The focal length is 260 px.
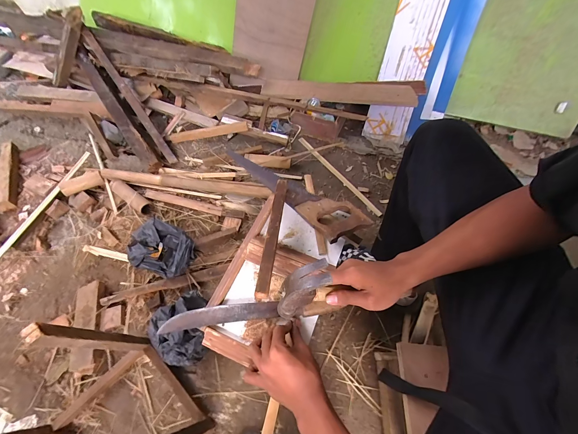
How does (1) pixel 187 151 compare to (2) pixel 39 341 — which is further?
(1) pixel 187 151

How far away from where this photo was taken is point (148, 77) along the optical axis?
108.4 cm

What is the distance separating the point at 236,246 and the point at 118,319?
1.299 feet

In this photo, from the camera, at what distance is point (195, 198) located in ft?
3.164

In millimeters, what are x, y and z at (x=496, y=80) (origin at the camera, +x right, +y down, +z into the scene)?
(871, -573, 1083)

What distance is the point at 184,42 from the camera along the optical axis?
1.153 meters

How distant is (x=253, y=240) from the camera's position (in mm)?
522

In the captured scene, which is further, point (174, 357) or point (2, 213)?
point (2, 213)

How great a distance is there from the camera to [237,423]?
25.21 inches

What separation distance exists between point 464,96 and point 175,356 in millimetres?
1443

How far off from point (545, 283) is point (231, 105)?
1.143 meters

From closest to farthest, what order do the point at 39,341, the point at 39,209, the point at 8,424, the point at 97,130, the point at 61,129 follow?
the point at 39,341, the point at 8,424, the point at 39,209, the point at 97,130, the point at 61,129

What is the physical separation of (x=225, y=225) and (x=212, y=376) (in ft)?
1.484

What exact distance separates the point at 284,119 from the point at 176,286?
2.639ft

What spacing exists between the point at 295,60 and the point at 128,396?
1319 mm

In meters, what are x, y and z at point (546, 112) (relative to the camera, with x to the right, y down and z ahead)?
(1.089, -0.441, 1.093)

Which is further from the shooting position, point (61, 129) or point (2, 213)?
point (61, 129)

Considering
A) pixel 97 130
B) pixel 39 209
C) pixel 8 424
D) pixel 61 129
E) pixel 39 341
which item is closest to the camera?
pixel 39 341

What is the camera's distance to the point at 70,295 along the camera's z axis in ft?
2.611

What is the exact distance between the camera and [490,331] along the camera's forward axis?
38.9 cm

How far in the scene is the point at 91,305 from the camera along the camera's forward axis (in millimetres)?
750

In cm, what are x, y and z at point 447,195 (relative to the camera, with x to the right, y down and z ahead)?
(27.6, -3.7, 45.0)

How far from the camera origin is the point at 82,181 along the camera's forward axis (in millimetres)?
945
